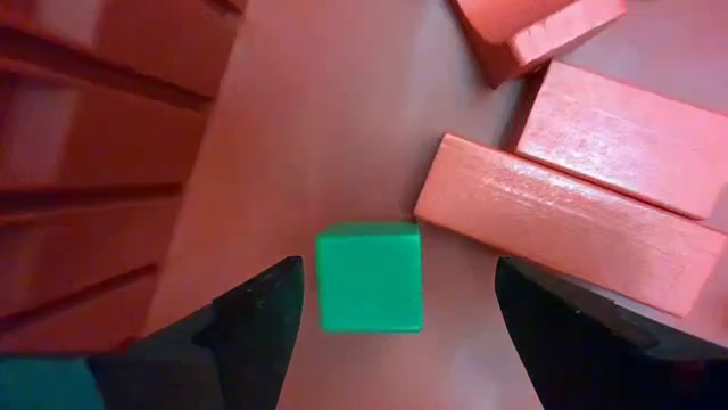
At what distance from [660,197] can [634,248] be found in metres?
0.018

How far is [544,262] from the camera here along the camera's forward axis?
0.393 ft

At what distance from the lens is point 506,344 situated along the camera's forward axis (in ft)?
0.459

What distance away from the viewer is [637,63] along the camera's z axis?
12.6 centimetres

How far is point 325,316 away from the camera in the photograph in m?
0.110

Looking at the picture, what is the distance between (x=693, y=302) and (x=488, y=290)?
0.201 feet

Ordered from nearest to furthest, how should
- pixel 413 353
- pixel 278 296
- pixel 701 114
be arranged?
pixel 278 296 → pixel 701 114 → pixel 413 353

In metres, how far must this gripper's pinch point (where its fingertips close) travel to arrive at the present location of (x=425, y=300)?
0.039

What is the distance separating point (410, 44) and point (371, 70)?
0.016m

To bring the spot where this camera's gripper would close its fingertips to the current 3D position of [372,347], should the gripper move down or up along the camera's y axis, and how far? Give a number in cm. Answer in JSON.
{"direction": "down", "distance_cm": 3.6}

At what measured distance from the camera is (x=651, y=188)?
11.3 cm

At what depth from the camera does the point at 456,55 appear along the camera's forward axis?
0.131 metres

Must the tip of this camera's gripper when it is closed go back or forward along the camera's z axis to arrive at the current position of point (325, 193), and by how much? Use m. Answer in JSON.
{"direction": "forward", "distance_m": 0.031}

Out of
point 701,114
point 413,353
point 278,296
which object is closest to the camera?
point 278,296

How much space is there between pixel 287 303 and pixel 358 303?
3.0cm

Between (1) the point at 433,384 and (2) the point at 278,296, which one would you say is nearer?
(2) the point at 278,296

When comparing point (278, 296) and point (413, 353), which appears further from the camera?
point (413, 353)

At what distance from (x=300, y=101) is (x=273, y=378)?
9.7 centimetres

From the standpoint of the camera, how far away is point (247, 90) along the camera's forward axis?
0.460ft

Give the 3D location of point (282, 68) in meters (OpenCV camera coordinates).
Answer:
(-0.032, -0.052, 0.138)

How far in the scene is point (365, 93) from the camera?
0.444ft

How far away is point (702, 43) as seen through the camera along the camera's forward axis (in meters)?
0.123

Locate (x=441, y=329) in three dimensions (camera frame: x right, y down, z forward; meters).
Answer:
(0.029, 0.047, 0.142)

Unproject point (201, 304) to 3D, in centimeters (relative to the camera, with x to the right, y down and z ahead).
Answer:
(-6.9, 4.0, 15.2)

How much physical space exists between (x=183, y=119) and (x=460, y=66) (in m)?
0.101

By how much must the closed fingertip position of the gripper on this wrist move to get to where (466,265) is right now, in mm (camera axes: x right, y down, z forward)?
(27, 3, 29)
